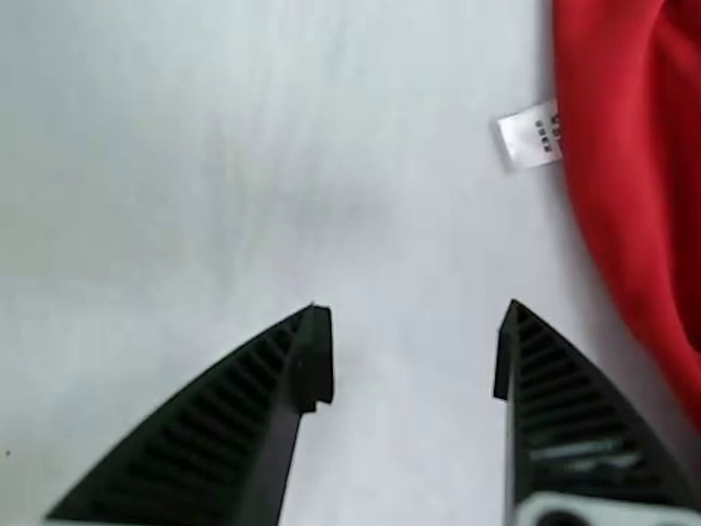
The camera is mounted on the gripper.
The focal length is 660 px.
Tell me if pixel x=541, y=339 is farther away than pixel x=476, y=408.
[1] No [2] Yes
[1]

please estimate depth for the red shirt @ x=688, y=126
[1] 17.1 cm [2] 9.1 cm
[1]

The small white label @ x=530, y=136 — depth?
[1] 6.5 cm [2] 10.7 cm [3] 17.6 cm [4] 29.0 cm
[3]

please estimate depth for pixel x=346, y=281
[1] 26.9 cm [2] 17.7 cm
[2]

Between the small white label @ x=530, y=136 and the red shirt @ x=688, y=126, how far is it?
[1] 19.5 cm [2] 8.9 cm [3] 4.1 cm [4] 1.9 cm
[3]

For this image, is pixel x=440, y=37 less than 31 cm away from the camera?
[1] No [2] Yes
[2]

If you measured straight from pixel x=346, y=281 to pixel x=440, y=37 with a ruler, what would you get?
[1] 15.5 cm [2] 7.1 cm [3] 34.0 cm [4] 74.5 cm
[2]

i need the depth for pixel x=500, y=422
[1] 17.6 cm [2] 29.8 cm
[1]

